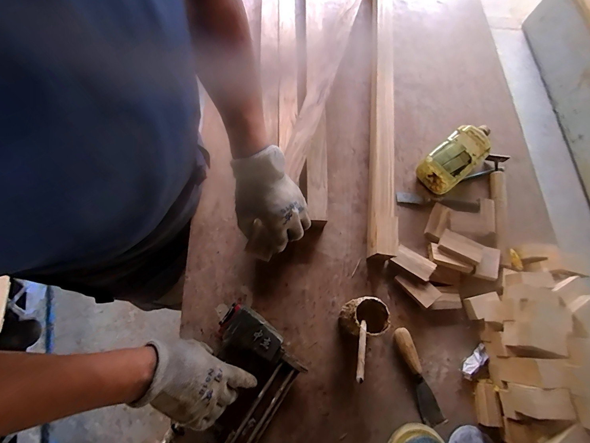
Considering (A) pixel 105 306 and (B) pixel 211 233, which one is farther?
(A) pixel 105 306

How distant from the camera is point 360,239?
2.011 feet

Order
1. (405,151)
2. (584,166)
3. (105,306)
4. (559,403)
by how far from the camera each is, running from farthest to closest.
(584,166), (105,306), (405,151), (559,403)

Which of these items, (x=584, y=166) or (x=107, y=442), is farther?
(x=584, y=166)

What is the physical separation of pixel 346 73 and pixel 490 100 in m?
0.395

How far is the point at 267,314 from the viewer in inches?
21.20

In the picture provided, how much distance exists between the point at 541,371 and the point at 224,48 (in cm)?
66.4

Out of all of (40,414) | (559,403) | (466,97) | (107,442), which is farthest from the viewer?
(107,442)

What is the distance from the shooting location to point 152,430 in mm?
1056

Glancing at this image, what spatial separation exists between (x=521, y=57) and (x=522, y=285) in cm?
211.7

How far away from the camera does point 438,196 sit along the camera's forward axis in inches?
25.73

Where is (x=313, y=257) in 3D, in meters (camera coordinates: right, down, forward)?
(0.039, 0.075, 0.590)

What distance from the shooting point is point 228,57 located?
35.4 centimetres

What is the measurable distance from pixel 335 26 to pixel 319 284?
0.620m

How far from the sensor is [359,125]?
0.714 m

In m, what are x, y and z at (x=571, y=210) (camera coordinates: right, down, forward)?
(1.521, -0.056, 1.563)

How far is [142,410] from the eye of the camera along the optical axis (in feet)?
3.525

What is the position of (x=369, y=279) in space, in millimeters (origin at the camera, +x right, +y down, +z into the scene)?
(154, 120, 590)

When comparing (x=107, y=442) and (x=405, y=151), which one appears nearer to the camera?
(x=405, y=151)

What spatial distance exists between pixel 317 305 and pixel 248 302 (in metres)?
0.135

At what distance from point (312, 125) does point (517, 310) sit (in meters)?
0.504

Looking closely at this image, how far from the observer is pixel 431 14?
0.870m

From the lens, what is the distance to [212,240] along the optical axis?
0.579 meters
